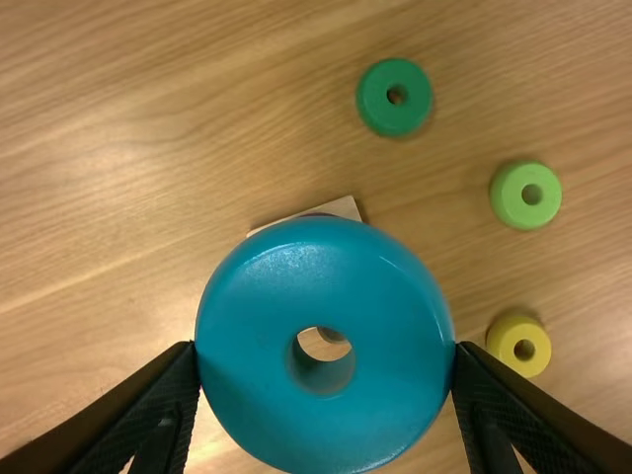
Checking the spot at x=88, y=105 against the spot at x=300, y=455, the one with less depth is the spot at x=300, y=455.
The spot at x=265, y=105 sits 299 millimeters from the camera.
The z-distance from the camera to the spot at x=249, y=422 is 86 millimeters.
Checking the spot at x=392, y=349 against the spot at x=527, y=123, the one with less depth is the spot at x=392, y=349.
